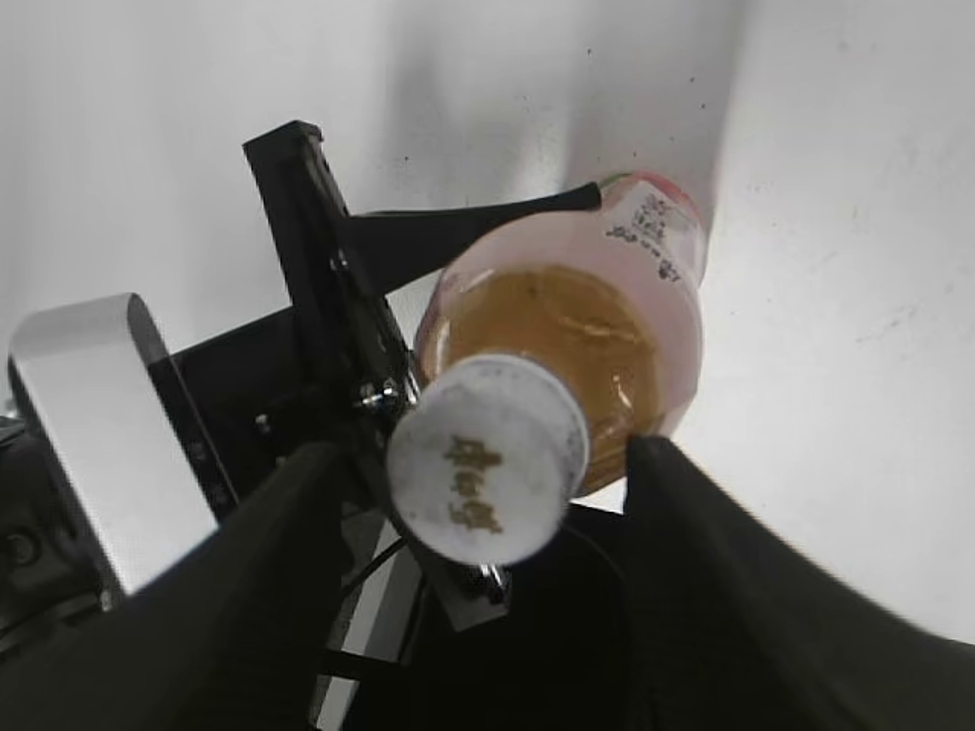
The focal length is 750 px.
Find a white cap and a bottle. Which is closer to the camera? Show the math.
White cap: pixel (489, 457), depth ~ 10.3 cm
Bottle: pixel (559, 334), depth ~ 13.2 cm
Comparison: 10.3 < 13.2
Closer: white cap
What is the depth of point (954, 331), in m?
0.280
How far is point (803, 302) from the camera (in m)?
0.294
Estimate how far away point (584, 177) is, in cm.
30.7
